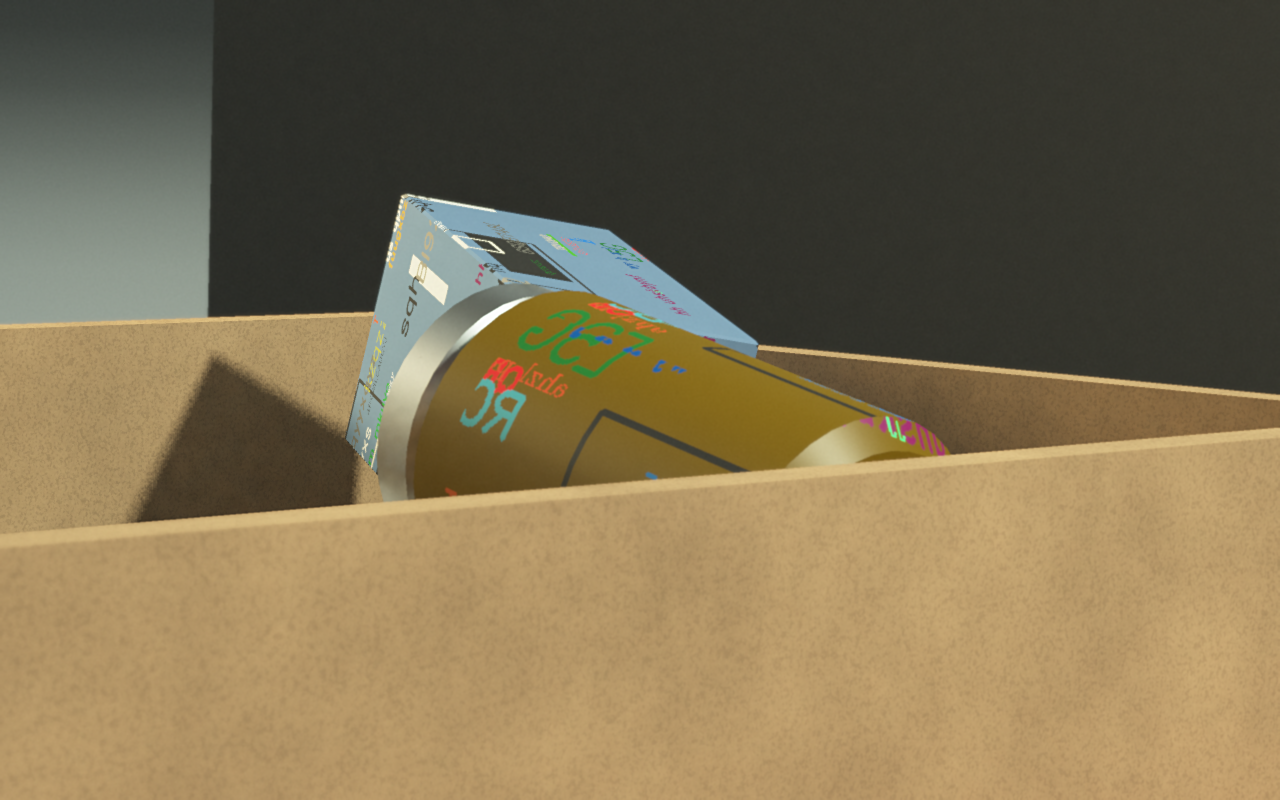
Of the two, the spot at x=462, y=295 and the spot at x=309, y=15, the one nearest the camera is the spot at x=462, y=295.
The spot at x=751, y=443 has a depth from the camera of 80.6cm.
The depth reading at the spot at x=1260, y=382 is 481.3cm.
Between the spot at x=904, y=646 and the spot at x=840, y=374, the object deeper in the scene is the spot at x=840, y=374.
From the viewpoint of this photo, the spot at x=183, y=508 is 111.7cm away.
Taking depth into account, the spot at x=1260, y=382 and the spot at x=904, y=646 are 412.5cm apart.
